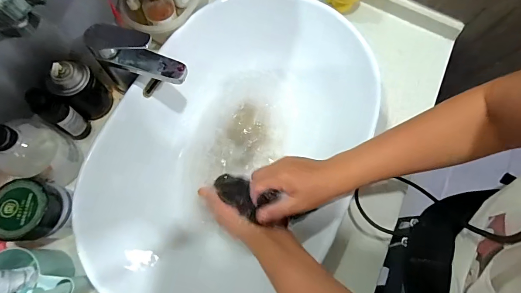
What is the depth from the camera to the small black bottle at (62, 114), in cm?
48.9
